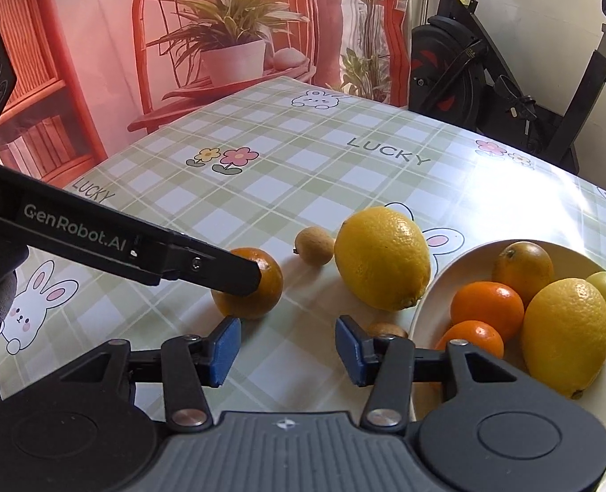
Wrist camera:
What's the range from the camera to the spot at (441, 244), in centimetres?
23.4 cm
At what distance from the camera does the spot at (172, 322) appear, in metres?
0.199 m
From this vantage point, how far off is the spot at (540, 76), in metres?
0.880 m
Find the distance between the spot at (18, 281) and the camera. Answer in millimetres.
229 mm
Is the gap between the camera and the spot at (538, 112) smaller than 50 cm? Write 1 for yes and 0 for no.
0
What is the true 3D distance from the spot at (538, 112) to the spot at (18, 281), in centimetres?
115.5 cm
